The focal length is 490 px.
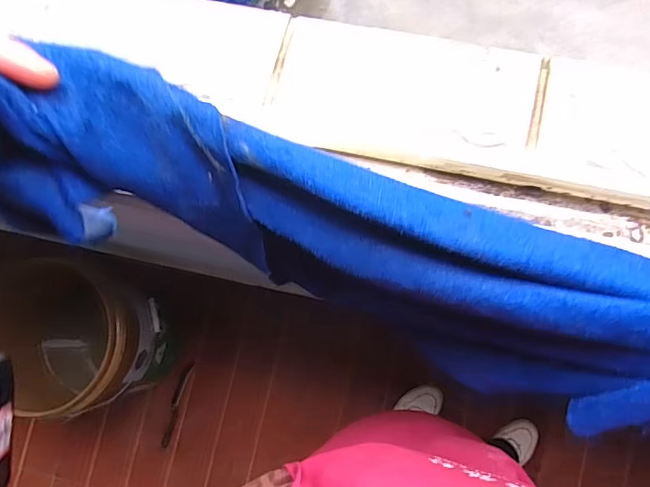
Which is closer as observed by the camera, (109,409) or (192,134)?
(192,134)

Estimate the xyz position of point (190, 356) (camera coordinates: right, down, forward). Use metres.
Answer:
(-0.346, 0.299, 1.299)

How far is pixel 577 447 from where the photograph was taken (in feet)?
3.664

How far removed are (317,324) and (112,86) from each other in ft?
3.448

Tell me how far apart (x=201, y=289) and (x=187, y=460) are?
44.5 cm

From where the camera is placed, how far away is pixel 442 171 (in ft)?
1.159

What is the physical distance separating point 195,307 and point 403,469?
3.548 ft

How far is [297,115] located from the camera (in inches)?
15.70

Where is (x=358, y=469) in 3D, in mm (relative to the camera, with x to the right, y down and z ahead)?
(21, 142, 297)

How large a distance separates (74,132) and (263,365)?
111.0cm

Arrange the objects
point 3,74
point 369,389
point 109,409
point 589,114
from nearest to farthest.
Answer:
point 3,74
point 589,114
point 369,389
point 109,409

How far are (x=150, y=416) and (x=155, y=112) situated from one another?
1.231 metres

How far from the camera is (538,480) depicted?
42.80 inches

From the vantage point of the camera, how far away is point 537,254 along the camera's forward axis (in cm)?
21.0

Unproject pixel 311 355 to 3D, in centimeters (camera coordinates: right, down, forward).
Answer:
(-3.1, 28.8, 123.7)

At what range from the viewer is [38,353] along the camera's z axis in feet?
3.840

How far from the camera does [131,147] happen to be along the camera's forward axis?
0.232 m

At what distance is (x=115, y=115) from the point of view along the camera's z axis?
22.6 cm

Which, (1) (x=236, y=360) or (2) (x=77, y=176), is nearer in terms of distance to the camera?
(2) (x=77, y=176)

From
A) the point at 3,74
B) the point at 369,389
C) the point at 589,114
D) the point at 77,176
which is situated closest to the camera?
the point at 3,74

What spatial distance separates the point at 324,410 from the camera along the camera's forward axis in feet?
3.970

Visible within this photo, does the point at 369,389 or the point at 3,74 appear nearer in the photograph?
the point at 3,74

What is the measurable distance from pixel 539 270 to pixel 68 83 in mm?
211
